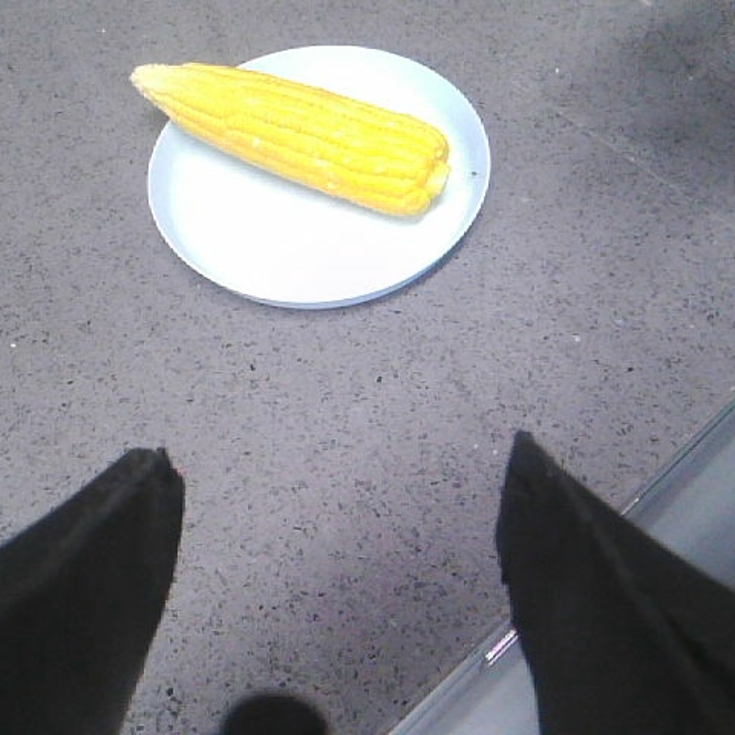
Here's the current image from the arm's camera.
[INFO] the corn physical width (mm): 46
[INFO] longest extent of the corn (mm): 185
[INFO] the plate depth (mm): 390
